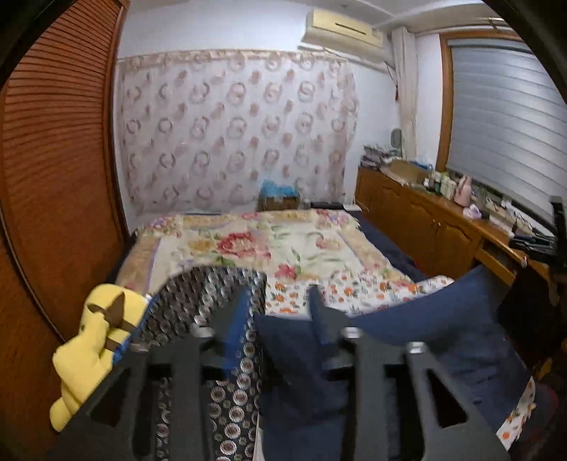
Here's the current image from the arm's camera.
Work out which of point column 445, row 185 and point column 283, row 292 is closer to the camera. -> point column 283, row 292
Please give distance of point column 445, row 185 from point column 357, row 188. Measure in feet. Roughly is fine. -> 3
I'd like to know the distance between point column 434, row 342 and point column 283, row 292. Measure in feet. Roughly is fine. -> 2
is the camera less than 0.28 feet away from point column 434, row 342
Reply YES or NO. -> NO
